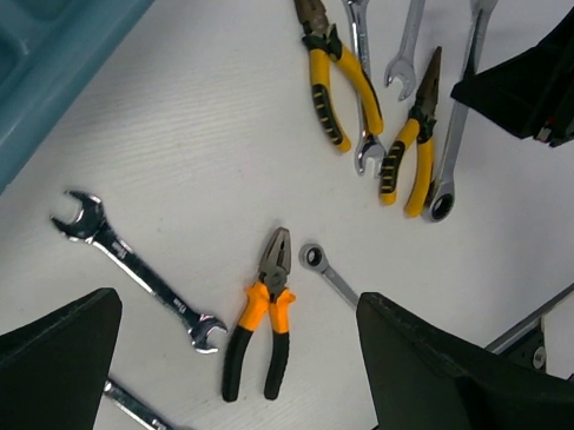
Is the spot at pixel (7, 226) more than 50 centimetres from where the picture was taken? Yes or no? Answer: no
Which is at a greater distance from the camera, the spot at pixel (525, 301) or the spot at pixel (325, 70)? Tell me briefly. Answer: The spot at pixel (525, 301) is farther.
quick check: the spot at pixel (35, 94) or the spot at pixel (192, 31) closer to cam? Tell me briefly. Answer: Going with the spot at pixel (35, 94).
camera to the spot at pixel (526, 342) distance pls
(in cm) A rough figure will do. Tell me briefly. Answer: Close to 58 centimetres.
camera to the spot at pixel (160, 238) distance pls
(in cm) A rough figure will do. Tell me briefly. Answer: Roughly 31 centimetres.
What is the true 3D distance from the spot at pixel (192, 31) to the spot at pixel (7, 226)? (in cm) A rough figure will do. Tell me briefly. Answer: Close to 18 centimetres.
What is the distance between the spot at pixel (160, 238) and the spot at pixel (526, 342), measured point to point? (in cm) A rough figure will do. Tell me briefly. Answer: Just about 49 centimetres.
